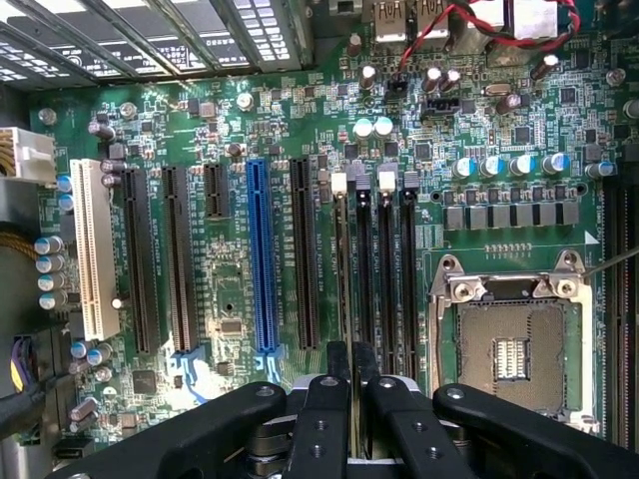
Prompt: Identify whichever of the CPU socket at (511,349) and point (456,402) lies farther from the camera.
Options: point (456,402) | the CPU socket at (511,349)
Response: the CPU socket at (511,349)

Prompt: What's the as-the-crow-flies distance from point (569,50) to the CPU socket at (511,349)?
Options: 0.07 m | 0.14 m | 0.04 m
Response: 0.14 m

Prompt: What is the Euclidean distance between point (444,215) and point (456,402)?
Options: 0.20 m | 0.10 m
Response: 0.10 m

